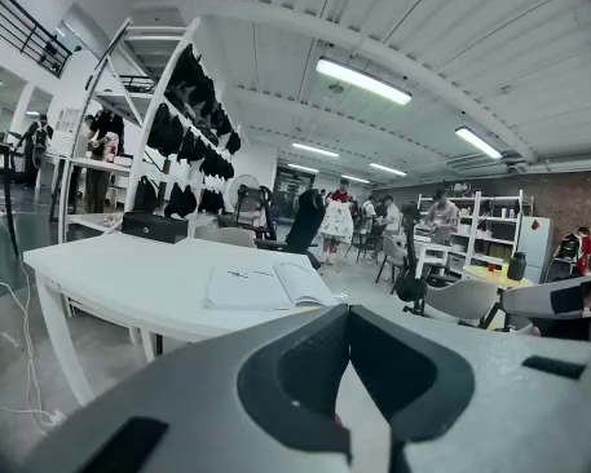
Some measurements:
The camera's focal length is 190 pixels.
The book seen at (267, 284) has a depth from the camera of 0.51 m.
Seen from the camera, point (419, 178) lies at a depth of 4.31 m.
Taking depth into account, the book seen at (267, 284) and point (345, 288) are 2.19 m apart.
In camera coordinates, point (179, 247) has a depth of 0.71 m.
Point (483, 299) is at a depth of 0.76 m.
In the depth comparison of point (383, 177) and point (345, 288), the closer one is point (345, 288).
